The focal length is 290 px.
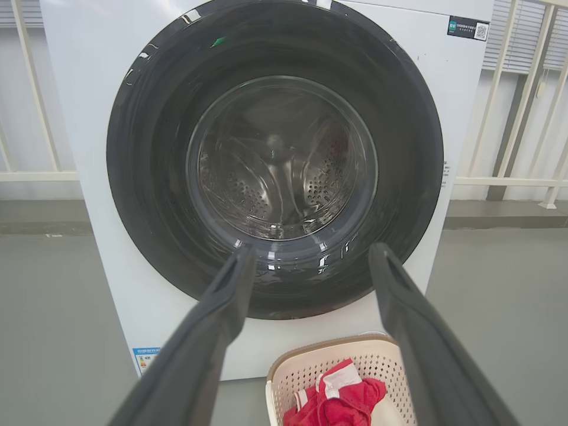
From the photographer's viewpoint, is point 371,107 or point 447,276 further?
point 447,276

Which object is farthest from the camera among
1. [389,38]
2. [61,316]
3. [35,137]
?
[35,137]

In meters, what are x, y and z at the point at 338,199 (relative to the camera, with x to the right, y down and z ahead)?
(0.107, -0.026, 0.552)

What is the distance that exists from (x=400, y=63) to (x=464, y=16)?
13.1cm

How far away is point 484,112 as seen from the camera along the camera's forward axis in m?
1.38

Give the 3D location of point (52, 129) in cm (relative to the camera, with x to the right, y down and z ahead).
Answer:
(-92.1, -33.2, 122.8)

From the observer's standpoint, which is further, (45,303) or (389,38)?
(45,303)

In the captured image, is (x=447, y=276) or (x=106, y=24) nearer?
(x=106, y=24)

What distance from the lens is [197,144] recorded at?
0.51m

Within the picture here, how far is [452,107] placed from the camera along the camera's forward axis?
0.45 meters

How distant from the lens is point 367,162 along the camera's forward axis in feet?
1.63

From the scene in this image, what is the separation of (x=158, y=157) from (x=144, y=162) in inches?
0.92

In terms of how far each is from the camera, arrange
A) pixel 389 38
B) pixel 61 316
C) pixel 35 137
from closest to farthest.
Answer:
pixel 389 38 → pixel 61 316 → pixel 35 137

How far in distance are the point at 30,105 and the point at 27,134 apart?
121 mm

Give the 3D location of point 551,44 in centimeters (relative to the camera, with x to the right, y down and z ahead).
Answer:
(118.2, -75.5, 115.3)

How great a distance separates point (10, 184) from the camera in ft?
4.39

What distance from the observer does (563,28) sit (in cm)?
110.8

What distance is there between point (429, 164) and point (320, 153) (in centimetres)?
18.6

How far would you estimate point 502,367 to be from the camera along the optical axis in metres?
0.70

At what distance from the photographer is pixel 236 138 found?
523 millimetres

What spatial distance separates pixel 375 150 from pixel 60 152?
133.6 cm

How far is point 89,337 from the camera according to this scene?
0.77m

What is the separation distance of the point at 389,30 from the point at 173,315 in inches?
26.01
